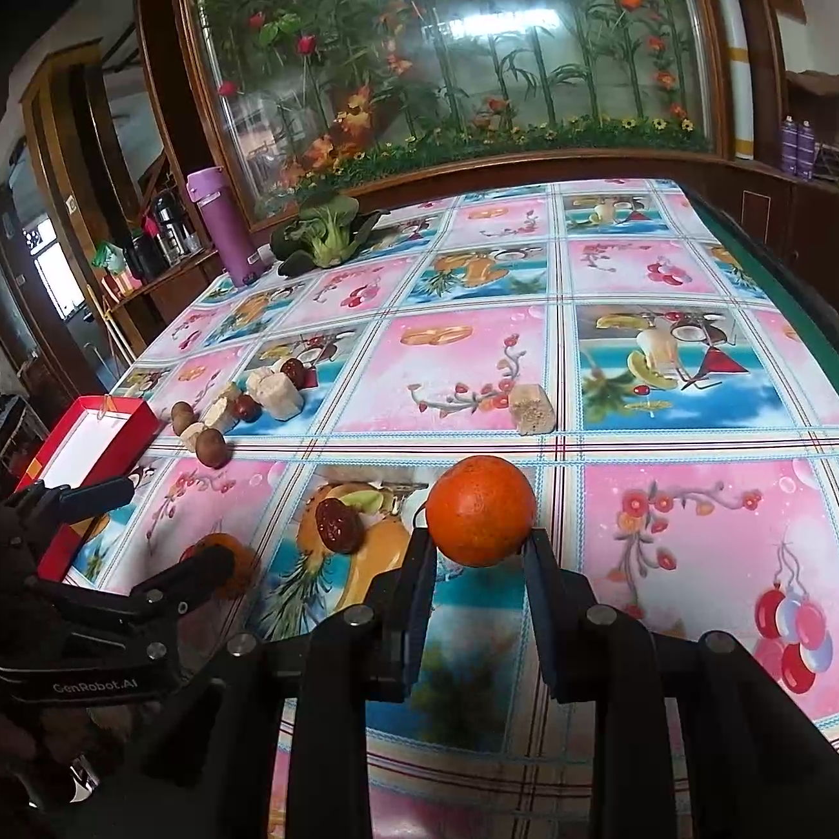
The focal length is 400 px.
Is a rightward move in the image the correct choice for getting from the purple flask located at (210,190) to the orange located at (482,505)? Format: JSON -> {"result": "yes"}
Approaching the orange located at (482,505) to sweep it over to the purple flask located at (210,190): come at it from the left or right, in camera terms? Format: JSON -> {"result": "right"}
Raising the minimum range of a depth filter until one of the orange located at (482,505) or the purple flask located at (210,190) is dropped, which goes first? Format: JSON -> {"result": "the orange"}
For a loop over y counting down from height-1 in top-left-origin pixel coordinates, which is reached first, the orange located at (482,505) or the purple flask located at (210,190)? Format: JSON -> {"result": "the orange"}
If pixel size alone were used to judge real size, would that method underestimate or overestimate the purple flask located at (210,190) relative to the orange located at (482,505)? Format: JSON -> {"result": "underestimate"}
